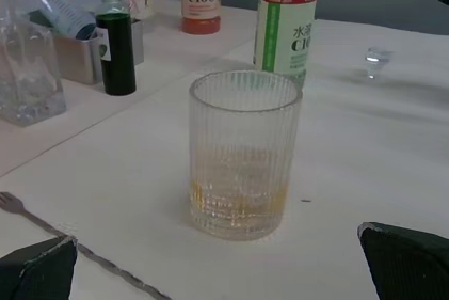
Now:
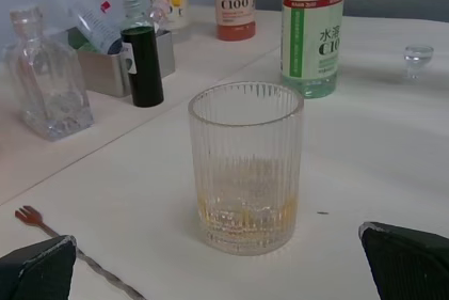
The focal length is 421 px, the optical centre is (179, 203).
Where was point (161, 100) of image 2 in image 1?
[134, 90]
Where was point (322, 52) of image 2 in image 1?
[294, 49]
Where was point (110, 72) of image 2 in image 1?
[81, 58]
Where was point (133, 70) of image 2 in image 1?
[107, 57]
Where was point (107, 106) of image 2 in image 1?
[77, 92]
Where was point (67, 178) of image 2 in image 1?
[44, 165]
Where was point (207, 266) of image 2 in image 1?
[202, 251]
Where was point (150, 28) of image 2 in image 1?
[127, 14]
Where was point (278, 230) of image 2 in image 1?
[270, 216]
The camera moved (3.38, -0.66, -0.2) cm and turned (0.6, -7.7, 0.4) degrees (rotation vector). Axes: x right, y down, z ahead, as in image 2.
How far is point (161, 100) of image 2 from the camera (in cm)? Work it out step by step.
Match in image 1: (134, 90)
Lens distortion: small
With the camera's turn undone = (134, 90) rotated by (-0.6, 7.7, -0.4) degrees = (190, 95)
Disparity in x = 190 − 161 = 29 px
Pixels from centre = 190 − 179 = 11 px
Depth = (focal length × move right − pixels from centre × move ahead) ÷ disparity = (421 × 3.38 − 11 × (-0.2)) ÷ 29 = (1422.98 − (-2.2)) ÷ 29 = 1425.18 ÷ 29 = 49.1 cm
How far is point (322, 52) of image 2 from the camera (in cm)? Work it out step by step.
Match in image 1: (294, 49)
Lens distortion: small
With the camera's turn undone = (294, 49) rotated by (-0.6, 7.7, -0.4) degrees = (356, 46)
Disparity in x = 356 − 322 = 34 px
Pixels from centre = 356 − 179 = 177 px
Depth = (focal length × move right − pixels from centre × move ahead) ÷ disparity = (421 × 3.38 − 177 × (-0.2)) ÷ 34 = (1422.98 − (-35.4)) ÷ 34 = 1458.38 ÷ 34 = 42.9 cm
